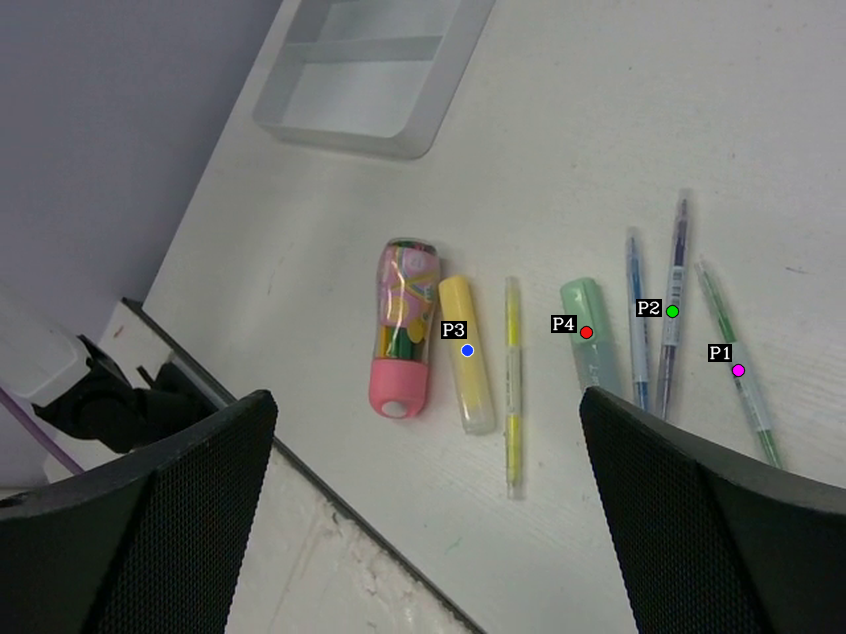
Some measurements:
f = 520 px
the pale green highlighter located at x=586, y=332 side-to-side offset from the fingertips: 9.7 centimeters right.
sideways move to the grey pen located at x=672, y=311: 13.9 centimeters right.
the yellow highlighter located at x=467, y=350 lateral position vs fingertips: 2.5 centimeters right.
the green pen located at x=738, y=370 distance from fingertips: 20.4 centimeters.
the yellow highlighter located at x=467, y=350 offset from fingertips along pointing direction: 14.1 centimeters.
